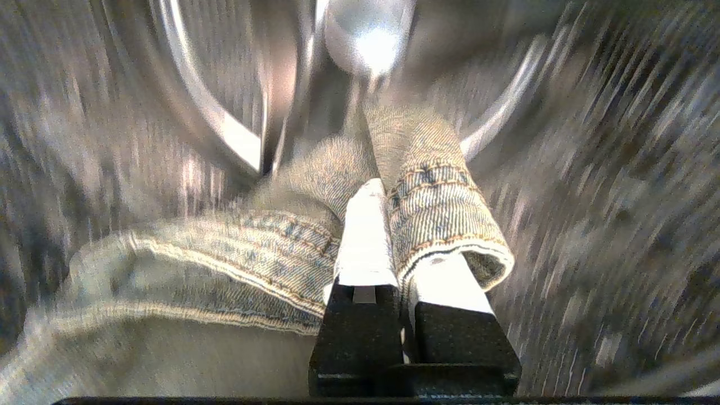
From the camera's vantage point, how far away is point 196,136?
0.470 meters

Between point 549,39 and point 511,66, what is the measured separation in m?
0.051

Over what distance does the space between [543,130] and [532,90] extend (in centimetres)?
5.4

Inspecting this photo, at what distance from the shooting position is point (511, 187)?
1.518ft

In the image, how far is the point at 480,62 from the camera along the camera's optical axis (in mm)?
477

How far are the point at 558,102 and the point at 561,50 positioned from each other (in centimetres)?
6.2

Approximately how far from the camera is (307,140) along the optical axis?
1.713 feet

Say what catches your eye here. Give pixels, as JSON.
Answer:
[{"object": "denim jeans", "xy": [270, 248]}]

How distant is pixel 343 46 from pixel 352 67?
0.097 feet

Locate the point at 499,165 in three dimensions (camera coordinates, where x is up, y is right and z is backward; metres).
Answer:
(0.052, 0.187, -0.491)

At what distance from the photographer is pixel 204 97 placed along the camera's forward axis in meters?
0.471

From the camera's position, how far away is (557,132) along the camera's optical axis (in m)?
0.444

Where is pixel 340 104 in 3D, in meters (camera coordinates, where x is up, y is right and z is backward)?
(0.136, -0.030, -0.500)

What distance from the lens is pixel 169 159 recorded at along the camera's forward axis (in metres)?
0.433

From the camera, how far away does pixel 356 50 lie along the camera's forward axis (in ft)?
1.497
